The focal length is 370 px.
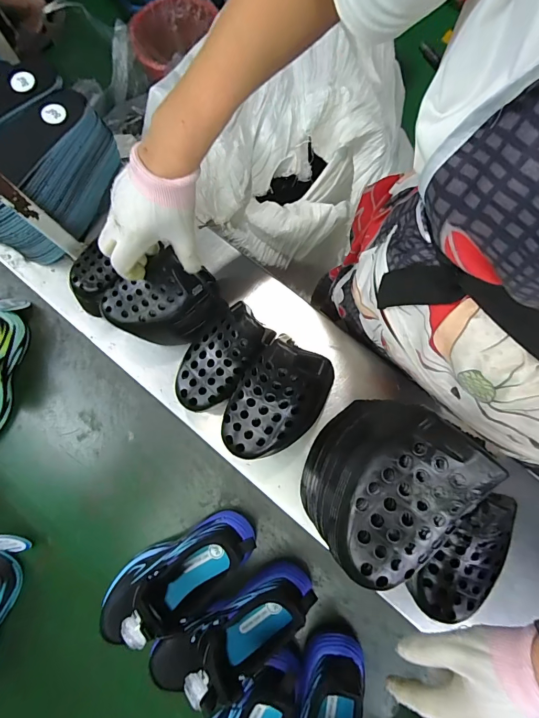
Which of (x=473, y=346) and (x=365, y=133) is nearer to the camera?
(x=473, y=346)

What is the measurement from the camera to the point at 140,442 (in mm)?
522

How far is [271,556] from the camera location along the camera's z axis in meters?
0.484

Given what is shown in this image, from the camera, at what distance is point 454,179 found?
177mm

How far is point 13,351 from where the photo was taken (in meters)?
0.543

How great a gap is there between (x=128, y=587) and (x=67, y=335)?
35.9cm

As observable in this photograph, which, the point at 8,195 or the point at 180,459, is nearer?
the point at 8,195

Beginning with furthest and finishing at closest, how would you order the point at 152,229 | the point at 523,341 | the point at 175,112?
the point at 152,229 → the point at 175,112 → the point at 523,341

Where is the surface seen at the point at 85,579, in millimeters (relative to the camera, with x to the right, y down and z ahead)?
(-245, 294, 492)

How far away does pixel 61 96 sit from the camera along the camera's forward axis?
463mm

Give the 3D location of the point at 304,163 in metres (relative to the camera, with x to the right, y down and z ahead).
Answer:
(0.074, -0.413, 0.779)

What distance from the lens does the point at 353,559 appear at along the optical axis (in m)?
0.289

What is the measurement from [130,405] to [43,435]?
5.45 inches

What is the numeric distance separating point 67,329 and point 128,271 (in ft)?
0.786

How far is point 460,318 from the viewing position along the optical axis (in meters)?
0.271

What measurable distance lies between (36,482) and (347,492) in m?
0.460

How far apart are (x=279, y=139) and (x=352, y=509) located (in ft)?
2.528

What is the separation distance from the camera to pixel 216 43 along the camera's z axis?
0.931 feet

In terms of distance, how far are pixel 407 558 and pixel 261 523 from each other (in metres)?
0.246

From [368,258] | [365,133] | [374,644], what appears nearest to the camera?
[368,258]

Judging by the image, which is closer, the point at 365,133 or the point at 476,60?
the point at 476,60

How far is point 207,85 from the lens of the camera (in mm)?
296

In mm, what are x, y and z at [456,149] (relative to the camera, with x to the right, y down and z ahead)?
(87, -98, 172)
